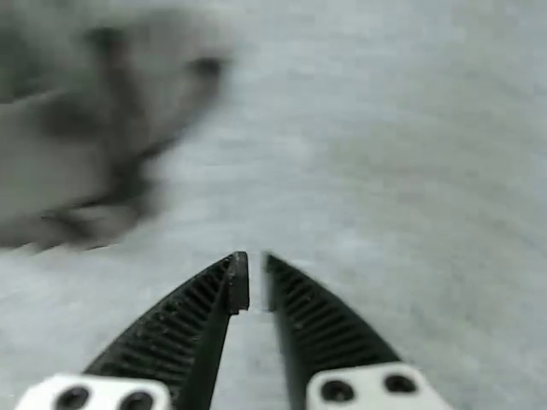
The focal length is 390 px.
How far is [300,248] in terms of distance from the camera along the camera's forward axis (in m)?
0.21

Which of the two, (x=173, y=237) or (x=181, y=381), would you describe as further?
(x=173, y=237)

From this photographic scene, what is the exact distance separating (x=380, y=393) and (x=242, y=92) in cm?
15.7

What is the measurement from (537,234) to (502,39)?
0.11m

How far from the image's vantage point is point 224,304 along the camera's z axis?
111 mm

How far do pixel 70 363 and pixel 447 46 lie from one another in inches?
10.45

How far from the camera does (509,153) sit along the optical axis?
0.685 feet

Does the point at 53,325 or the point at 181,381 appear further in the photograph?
the point at 53,325

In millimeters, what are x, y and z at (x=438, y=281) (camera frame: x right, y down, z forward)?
(99, 45, 221)

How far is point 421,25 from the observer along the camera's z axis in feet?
0.64

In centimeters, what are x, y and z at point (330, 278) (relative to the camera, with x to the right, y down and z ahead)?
(3.7, 4.3, 21.8)

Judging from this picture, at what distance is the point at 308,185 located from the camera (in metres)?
0.21

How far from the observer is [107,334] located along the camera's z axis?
0.22 meters

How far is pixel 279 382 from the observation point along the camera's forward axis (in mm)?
229

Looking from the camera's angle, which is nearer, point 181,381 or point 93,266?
point 181,381

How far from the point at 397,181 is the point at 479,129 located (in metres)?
0.05

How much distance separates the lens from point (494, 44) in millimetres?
198

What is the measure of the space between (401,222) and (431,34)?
0.319ft

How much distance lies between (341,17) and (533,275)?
0.18 metres

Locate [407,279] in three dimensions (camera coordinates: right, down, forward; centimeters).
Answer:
(8.1, 4.4, 22.0)

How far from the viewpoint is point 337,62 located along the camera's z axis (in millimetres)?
196
